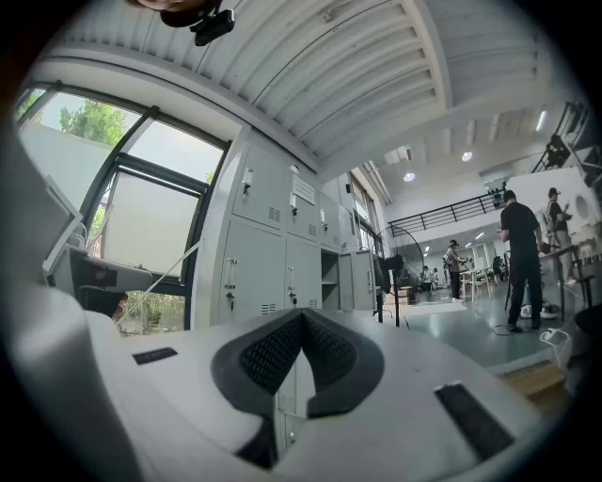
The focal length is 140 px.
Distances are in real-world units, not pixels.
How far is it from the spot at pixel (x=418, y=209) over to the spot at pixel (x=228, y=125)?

650.4 centimeters.

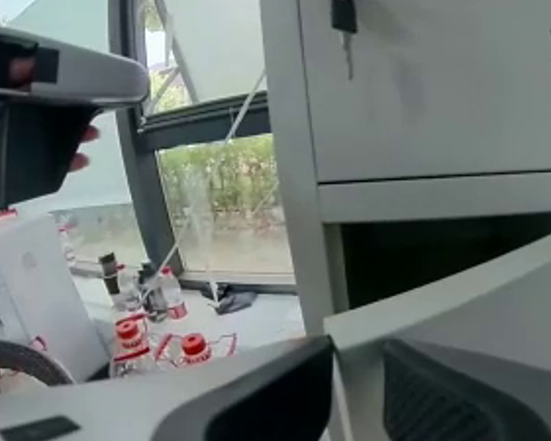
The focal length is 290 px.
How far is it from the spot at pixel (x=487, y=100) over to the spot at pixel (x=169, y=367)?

89.2 centimeters.

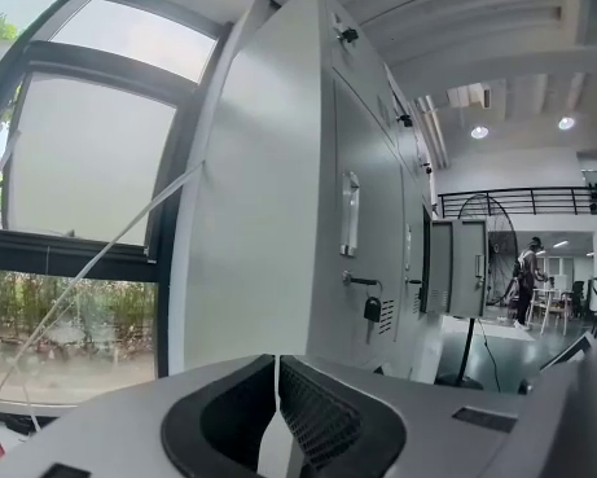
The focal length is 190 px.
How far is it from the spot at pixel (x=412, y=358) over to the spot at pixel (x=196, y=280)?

73.6 centimeters.

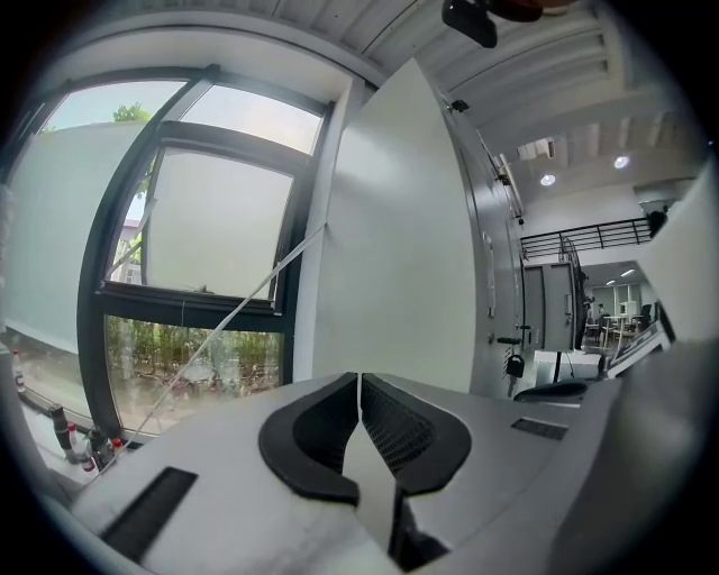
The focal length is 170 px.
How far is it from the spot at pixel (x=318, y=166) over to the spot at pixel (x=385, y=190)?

74.3 centimeters.

